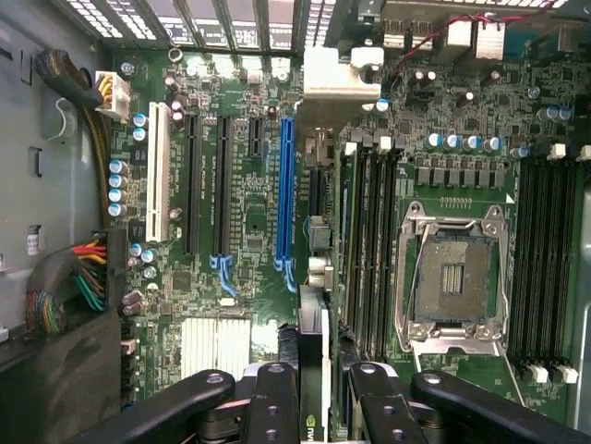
Prompt: need distance point 186,131 to the gpu at pixel 311,413
In inches, please.
Response: About 7.0 inches.

Prompt: Say how far point 437,217 is from the motherboard at pixel 231,267. In inches, please.
Response: About 5.5 inches.

Prompt: Report the depth value at point 558,372. In inches, please.
Response: About 9.4 inches.

